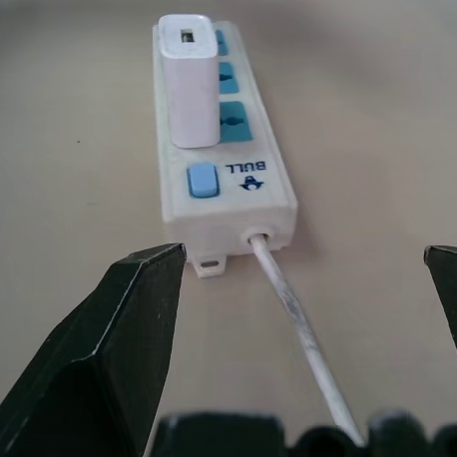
Q: From this vantage point, how far off is the power strip @ 226,192?
A: Roughly 17.3 cm
Q: What's the depth of the pale blue switch @ 202,173 in this frame?
A: Roughly 17.4 cm
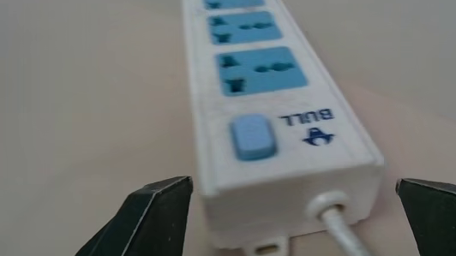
Q: From this vantage point, how far off is the pale blue switch @ 254,140?
A: Roughly 11.1 cm
Q: What's the depth of the power strip @ 286,153 in this frame?
A: Roughly 11.3 cm
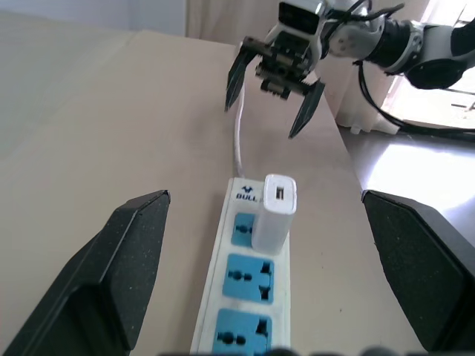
Q: From this vantage point, how far off is the power strip @ 243,315?
A: Roughly 17.7 cm
Q: What's the depth of the white charger @ 272,222 in this frame?
A: Roughly 19.5 cm
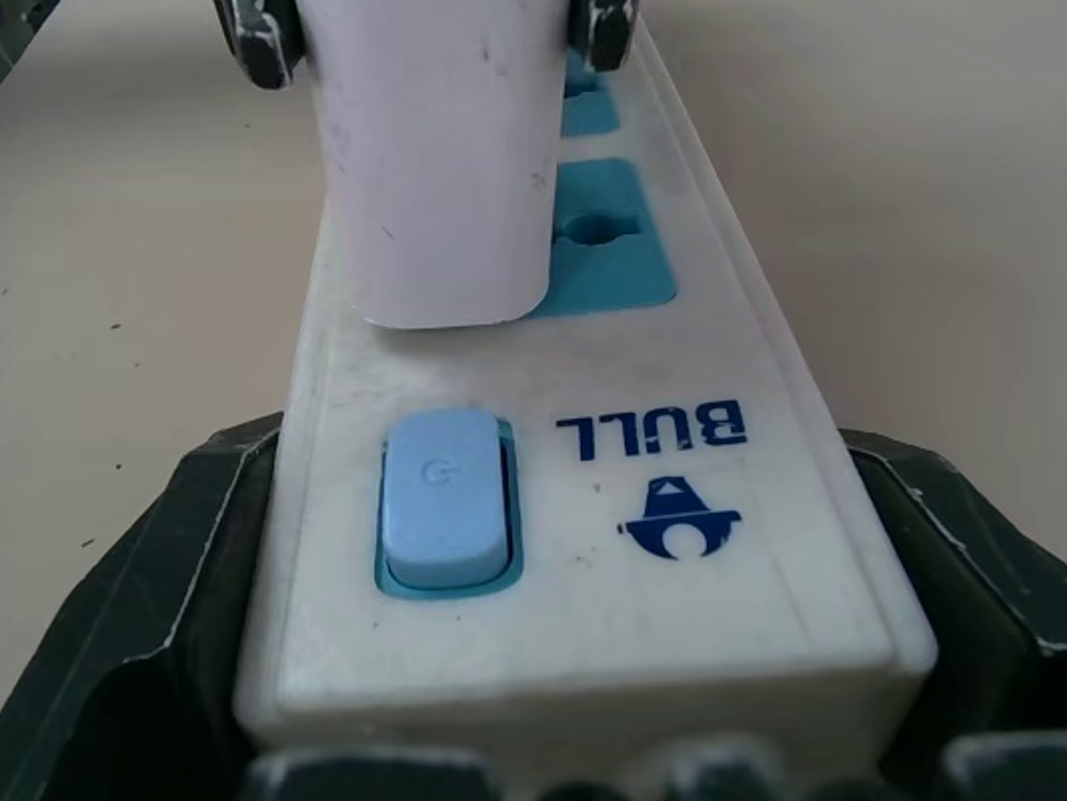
Q: From this vantage point, how far off is the pale blue switch @ 445,539?
A: Roughly 6.8 cm
